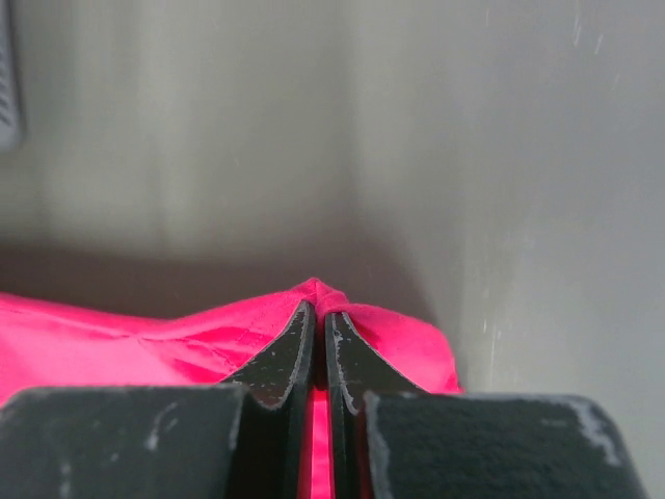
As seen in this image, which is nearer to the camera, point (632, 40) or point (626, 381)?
point (632, 40)

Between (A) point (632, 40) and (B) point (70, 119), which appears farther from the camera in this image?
(B) point (70, 119)

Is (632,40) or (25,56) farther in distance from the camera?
(25,56)

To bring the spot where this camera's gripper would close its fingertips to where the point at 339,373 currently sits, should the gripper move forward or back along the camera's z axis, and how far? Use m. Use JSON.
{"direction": "back", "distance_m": 0.066}

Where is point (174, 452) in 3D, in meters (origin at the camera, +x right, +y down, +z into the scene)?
(-0.012, 0.015, 0.030)

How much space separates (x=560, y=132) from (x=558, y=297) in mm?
102

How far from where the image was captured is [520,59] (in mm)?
240

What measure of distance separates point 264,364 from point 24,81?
1.083 feet

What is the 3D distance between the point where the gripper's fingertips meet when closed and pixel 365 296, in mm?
132

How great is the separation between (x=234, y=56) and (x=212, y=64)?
16mm

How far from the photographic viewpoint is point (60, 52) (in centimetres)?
28.7

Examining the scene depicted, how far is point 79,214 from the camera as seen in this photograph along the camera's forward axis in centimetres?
30.6

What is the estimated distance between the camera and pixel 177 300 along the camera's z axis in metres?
0.304

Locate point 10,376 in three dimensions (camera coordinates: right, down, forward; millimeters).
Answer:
(-234, 90, 293)

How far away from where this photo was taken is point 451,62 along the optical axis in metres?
0.247

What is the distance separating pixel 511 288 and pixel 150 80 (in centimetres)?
28.1

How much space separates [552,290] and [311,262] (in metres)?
0.157

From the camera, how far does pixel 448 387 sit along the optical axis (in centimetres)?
26.9

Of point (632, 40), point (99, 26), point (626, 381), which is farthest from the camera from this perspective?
point (99, 26)

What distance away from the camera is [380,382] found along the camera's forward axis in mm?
79

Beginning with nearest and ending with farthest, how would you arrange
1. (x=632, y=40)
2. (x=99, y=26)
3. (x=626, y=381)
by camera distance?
1. (x=632, y=40)
2. (x=626, y=381)
3. (x=99, y=26)

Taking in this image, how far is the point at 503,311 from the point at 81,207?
1.024ft

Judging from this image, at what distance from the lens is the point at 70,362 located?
0.944 ft

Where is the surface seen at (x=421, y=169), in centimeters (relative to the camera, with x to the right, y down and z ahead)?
(5.6, -5.3, 25.8)

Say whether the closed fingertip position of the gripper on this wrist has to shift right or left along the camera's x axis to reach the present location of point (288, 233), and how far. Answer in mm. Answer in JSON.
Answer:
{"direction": "left", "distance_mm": 27}

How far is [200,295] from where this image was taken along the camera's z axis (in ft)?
0.985

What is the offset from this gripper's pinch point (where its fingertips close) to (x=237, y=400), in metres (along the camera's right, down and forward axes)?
(-0.004, -0.008, -0.116)
